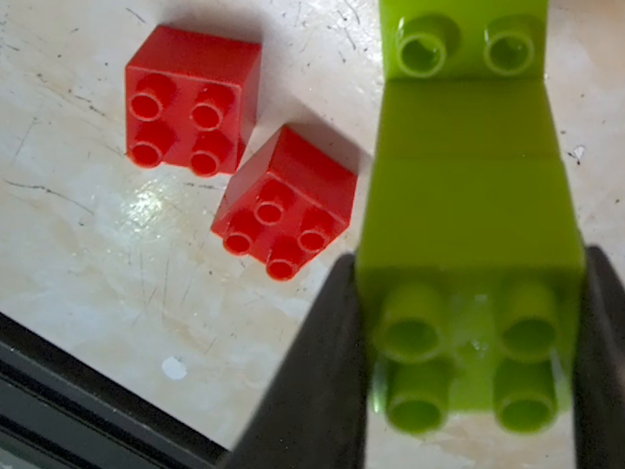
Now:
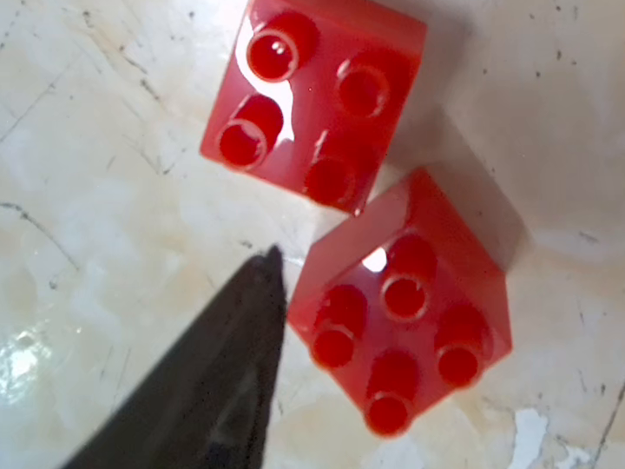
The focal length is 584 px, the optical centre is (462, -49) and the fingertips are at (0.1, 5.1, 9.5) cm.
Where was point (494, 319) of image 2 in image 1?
[336, 210]
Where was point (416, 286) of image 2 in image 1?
[275, 207]
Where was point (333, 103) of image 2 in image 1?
[192, 124]
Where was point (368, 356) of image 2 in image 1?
[262, 243]
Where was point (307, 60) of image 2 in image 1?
[169, 102]
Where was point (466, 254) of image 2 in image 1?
[320, 174]
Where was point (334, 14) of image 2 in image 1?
[181, 68]
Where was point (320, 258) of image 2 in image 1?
[230, 191]
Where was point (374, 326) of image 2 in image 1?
[262, 227]
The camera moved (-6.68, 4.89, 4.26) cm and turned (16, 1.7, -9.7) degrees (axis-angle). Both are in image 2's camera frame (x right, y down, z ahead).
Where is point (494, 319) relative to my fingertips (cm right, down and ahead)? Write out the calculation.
Same point in image 1: (336, 210)
Lens distortion: small
Without the rotation = (336, 210) rotated by (-16, -1.7, 9.7) degrees = (227, 408)
Disparity in x = 227 − 494 = -267 px
Pixels from centre = 227 − 462 = -235 px
Depth = (focal length × move right − pixels from centre × move ahead) ÷ disparity = (584 × (-6.68) − (-235) × 4.26) ÷ (-267) = (-3901.12 − (-1001.1)) ÷ (-267) = -2900.02 ÷ (-267) = 10.9 cm
Right of the camera ≈ 0.6 cm
Down from the camera ≈ 6.4 cm
From the fingertips = (right, down, depth) − fingertips = (0.6, 6.4, 10.9) − (0.1, 5.1, 9.5) = (0.5, 1.3, 1.4) cm
If I closed now, would that point be between the fingertips? no
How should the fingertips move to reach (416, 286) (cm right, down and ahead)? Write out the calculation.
Same point in image 1: (275, 207)
Lens distortion: small
Without the rotation = (275, 207) rotated by (-16, -1.7, 9.7) degrees = (156, 392)
Disparity in x = 156 − 416 = -260 px
Pixels from centre = 156 − 462 = -306 px
Depth = (focal length × move right − pixels from centre × move ahead) ÷ disparity = (584 × (-6.68) − (-306) × 4.26) ÷ (-260) = (-3901.12 − (-1303.56)) ÷ (-260) = -2597.56 ÷ (-260) = 10.0 cm
Right of the camera ≈ -0.8 cm
Down from the camera ≈ 5.4 cm
From the fingertips = (right, down, depth) − fingertips = (-0.8, 5.4, 10.0) − (0.1, 5.1, 9.5) = (-0.9, 0.3, 0.5) cm
If I closed now, would that point be between the fingertips? yes
